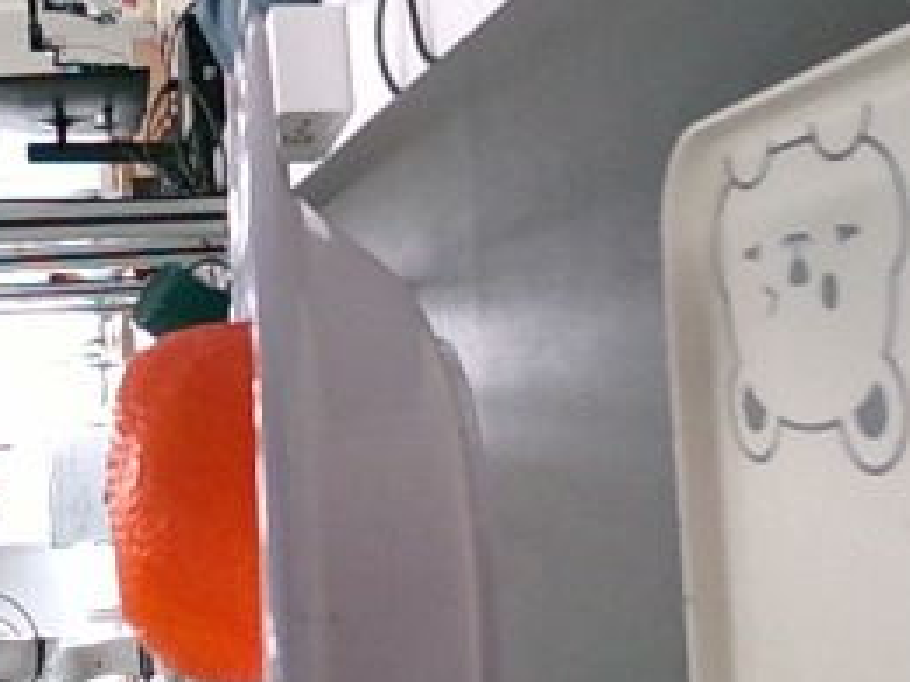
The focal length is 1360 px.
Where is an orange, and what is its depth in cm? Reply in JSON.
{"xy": [180, 463], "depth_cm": 22.2}
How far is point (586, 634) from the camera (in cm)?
60.8
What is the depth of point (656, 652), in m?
0.530
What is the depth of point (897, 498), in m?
0.353
